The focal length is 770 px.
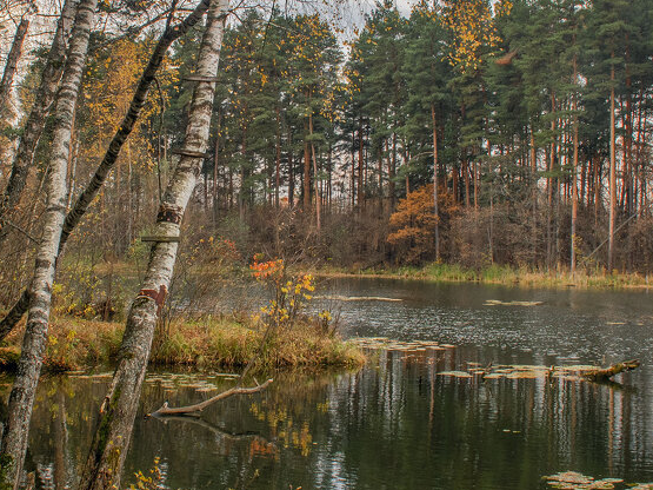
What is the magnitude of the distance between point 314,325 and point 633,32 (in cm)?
3123

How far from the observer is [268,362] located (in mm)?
14941

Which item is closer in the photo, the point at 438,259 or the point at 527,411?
the point at 527,411

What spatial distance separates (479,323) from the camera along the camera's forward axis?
23107mm

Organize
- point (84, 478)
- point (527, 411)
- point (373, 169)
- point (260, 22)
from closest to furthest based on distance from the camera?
point (84, 478) < point (260, 22) < point (527, 411) < point (373, 169)

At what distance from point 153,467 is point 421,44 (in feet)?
122

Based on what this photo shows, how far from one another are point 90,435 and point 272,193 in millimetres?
40241

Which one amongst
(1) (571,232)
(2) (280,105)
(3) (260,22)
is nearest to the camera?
(3) (260,22)

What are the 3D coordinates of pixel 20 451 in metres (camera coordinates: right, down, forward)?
(-2.30, 1.55, 5.77)

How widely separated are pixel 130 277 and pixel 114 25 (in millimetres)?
8021

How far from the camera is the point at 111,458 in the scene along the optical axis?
5392 mm

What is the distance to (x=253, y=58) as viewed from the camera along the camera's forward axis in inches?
284

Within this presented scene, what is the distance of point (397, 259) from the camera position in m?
48.5

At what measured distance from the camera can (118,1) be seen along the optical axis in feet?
29.1

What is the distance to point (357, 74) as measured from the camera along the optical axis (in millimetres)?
7292

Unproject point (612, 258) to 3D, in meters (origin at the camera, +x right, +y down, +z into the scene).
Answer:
(14.16, 0.62, 39.45)

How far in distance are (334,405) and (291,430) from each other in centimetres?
174

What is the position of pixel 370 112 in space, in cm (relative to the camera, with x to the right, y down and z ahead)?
(260, -810, 4703)

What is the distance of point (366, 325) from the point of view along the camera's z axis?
2190 centimetres

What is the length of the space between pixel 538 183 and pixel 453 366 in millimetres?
30904

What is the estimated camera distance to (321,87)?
697 centimetres

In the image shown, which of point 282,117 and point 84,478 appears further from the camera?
point 282,117

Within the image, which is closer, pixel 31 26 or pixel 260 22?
pixel 260 22
